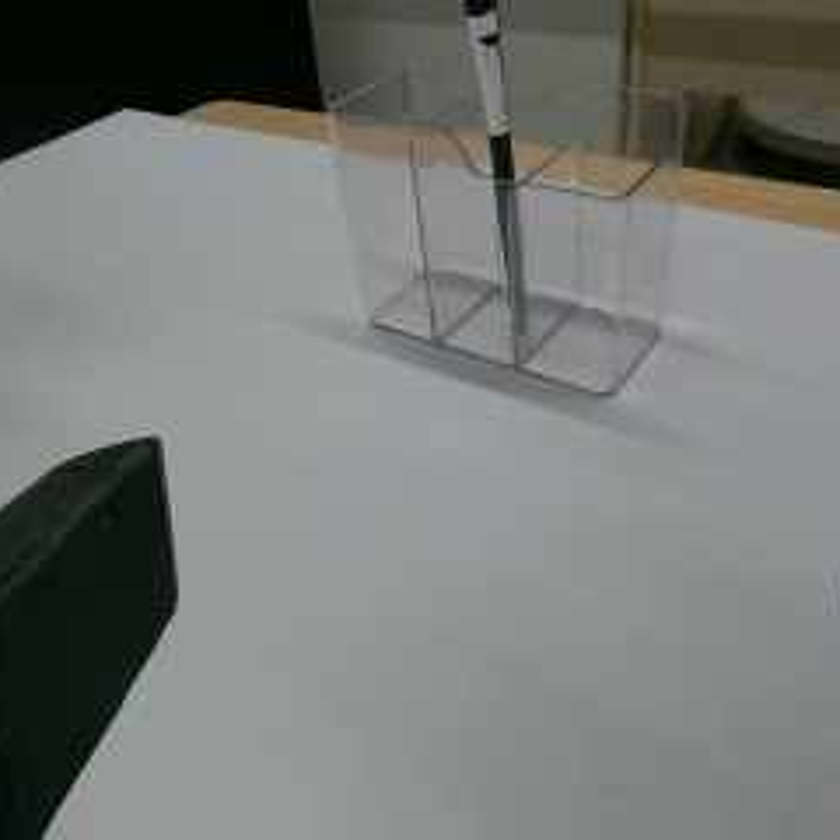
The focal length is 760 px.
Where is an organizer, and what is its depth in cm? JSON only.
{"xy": [526, 246], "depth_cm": 27.9}
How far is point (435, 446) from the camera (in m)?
0.29
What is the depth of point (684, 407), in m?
0.30
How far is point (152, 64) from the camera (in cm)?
147.7
